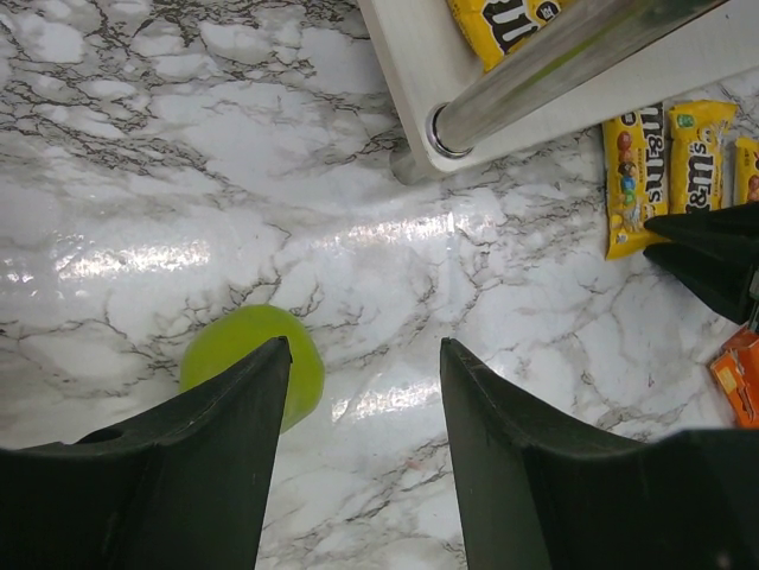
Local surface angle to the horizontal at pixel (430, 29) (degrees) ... 0
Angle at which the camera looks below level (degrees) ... 70
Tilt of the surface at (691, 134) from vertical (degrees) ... 71
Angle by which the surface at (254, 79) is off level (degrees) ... 0
